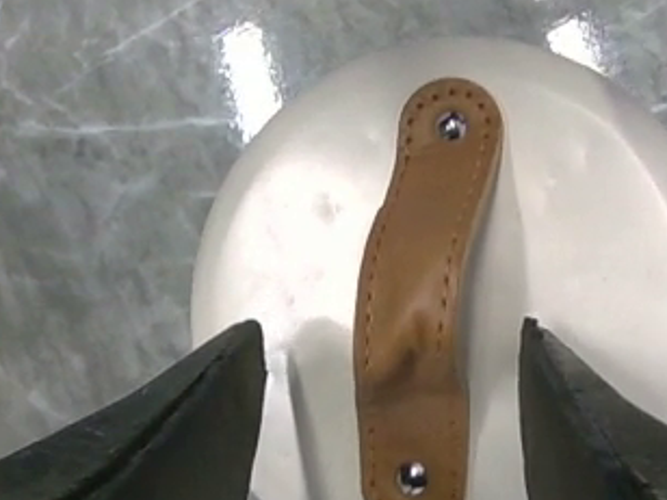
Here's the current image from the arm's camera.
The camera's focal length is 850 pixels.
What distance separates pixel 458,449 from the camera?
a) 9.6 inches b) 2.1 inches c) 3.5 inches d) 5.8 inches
d
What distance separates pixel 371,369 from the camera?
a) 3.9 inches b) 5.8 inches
b
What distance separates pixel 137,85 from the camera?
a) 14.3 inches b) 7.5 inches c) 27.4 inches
a
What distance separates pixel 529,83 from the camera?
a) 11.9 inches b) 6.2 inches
b
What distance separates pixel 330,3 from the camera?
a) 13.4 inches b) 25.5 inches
a
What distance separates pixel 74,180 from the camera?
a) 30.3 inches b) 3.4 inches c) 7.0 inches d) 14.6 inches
d
